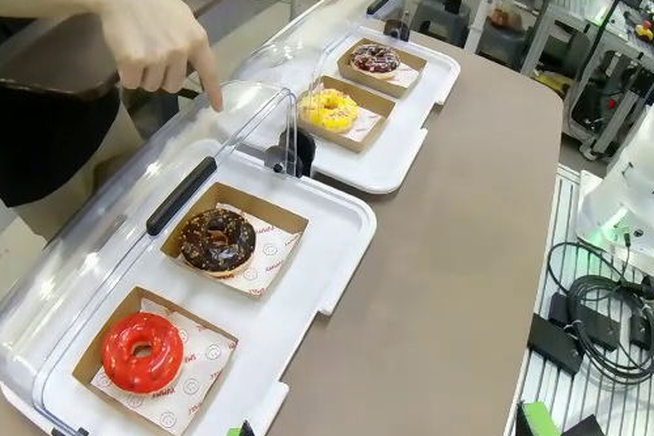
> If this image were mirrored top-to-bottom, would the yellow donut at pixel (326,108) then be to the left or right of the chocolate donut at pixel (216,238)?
right
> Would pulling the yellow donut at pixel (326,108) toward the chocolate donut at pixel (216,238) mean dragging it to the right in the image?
no
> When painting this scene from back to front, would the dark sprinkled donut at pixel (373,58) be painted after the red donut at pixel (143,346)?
no
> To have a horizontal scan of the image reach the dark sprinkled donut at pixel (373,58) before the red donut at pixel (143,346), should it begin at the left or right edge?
right
